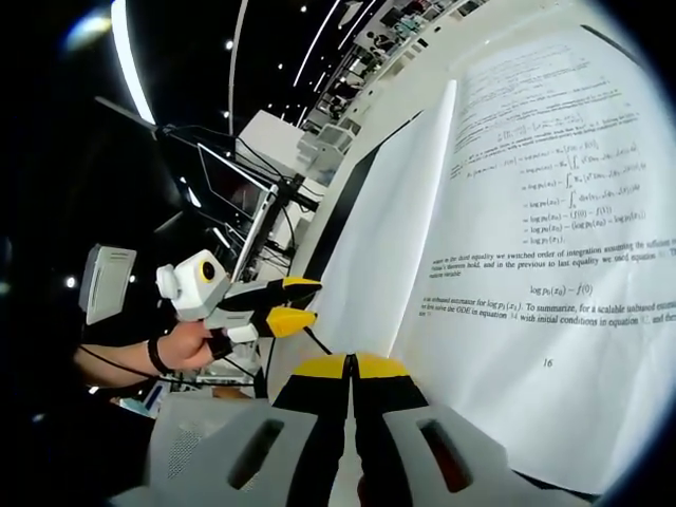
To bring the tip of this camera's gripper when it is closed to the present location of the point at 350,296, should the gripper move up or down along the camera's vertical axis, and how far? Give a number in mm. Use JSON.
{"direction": "up", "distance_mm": 30}

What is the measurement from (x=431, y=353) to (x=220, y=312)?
237 millimetres

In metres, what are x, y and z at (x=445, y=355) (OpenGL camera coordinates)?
(0.040, -0.039, -0.078)

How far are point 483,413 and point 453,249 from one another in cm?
7.6

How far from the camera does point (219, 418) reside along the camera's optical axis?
21.5cm

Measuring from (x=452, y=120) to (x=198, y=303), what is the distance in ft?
1.026

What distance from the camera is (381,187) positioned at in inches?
9.59

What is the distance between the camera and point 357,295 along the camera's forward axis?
175mm

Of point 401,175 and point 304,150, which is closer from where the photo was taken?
point 401,175

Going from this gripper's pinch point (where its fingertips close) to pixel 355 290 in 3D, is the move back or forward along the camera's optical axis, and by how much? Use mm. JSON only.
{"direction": "forward", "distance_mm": 56}

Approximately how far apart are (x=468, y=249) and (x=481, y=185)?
38 mm

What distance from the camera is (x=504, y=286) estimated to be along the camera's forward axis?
2.67 inches

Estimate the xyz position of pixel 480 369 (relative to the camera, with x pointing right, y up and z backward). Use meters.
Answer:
(0.047, -0.039, -0.061)

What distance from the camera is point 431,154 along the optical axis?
161 mm

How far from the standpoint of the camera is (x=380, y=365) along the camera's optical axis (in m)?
0.094

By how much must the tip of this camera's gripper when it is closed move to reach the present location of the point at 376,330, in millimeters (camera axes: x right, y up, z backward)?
(14, 18, -5)

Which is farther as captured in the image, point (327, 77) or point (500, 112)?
point (327, 77)

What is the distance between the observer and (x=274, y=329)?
21.1 centimetres

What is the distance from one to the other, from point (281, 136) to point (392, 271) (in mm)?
4830

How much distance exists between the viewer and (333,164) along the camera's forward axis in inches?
144.45

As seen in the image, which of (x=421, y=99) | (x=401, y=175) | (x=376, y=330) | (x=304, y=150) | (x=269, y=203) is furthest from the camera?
(x=304, y=150)

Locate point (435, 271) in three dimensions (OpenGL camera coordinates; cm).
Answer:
(4.5, -0.7, -10.7)

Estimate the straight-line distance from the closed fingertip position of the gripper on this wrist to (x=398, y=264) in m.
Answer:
0.067

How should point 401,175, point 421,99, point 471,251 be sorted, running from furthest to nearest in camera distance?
point 421,99, point 401,175, point 471,251

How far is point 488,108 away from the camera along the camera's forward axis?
10.8cm

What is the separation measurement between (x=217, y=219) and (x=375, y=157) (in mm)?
1586

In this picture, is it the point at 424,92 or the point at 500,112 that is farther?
the point at 424,92
